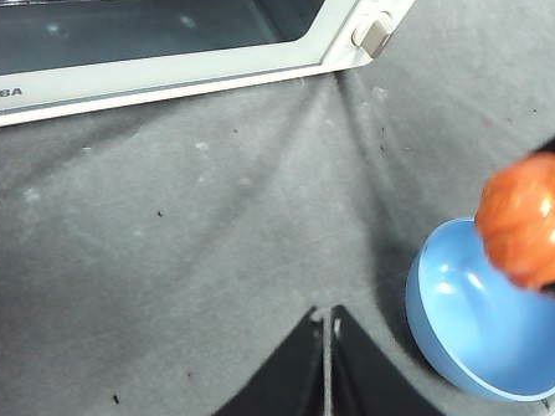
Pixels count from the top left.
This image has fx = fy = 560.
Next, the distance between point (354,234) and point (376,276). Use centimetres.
Around 3.8 cm, point to point.
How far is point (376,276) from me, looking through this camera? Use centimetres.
About 44.1 cm.
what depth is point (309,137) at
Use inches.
That's 19.2 in.
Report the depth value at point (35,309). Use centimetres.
Close to 34.1 cm.
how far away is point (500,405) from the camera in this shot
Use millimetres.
About 425 mm from the camera.
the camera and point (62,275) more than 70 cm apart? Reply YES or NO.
NO
